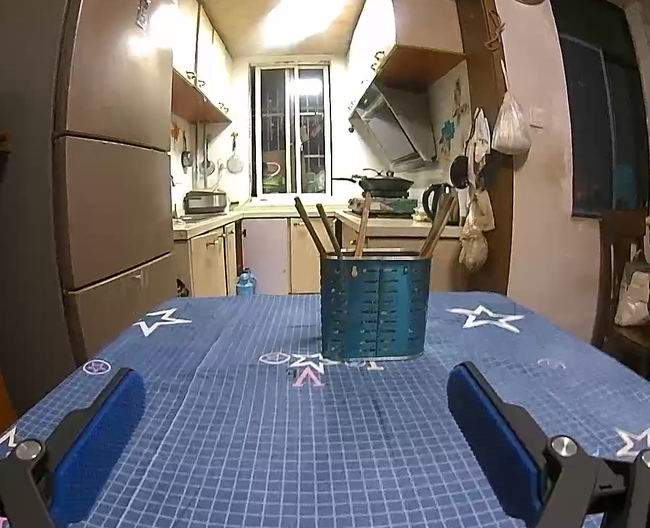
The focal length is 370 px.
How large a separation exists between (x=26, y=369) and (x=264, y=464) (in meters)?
0.870

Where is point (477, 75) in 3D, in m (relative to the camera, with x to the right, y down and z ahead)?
(0.717, -0.863, 1.444)

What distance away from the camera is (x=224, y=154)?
3342 millimetres

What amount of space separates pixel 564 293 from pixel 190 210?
2842 millimetres

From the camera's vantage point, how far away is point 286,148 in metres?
3.515

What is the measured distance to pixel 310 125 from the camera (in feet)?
11.490

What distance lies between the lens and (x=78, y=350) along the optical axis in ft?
2.319

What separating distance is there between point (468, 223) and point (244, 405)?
1362 millimetres

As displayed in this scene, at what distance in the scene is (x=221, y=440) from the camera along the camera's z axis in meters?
0.309

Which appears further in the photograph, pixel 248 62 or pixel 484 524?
pixel 248 62

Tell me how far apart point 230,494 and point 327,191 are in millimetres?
3498

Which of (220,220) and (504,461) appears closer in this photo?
(504,461)

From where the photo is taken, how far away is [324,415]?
0.358 metres

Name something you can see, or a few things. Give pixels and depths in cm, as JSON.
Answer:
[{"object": "teal perforated utensil holder", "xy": [375, 306], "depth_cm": 47.6}, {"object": "fridge", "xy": [103, 160], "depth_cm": 76.5}]

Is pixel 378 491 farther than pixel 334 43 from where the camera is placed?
No

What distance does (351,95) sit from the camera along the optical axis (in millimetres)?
3086

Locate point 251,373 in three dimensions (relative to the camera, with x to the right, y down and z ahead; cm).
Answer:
(-9.1, 13.8, 44.4)

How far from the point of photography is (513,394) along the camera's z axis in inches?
14.66
